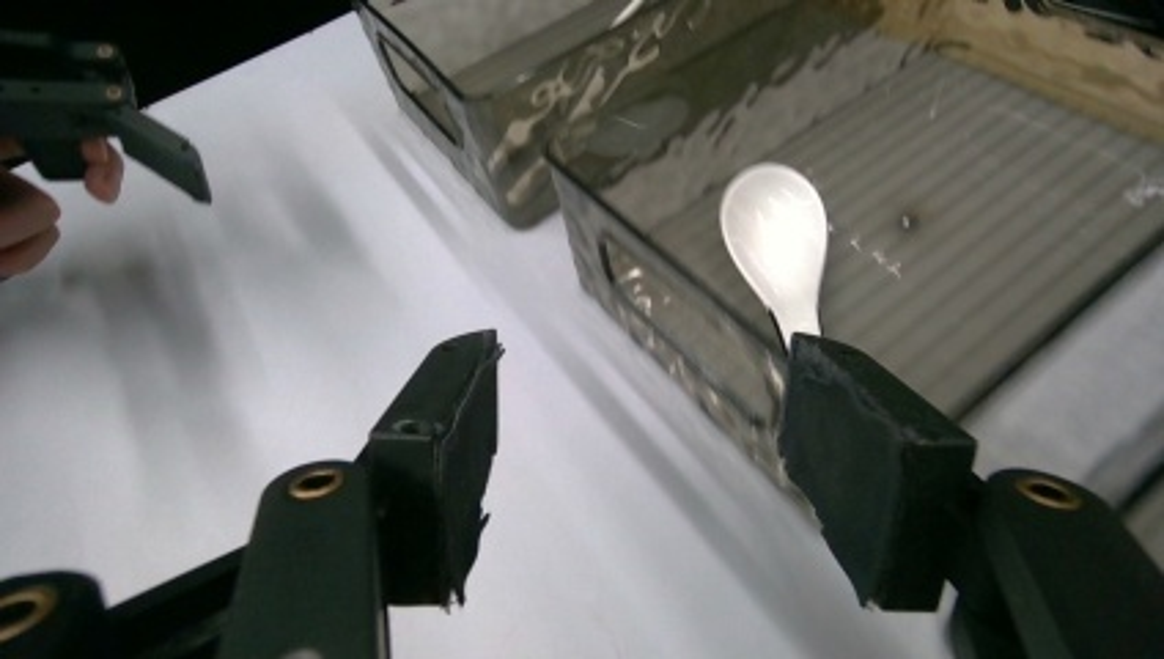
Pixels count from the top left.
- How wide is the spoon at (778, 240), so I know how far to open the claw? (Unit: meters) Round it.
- 0.04 metres
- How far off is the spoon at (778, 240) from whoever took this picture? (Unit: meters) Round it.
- 0.24 metres
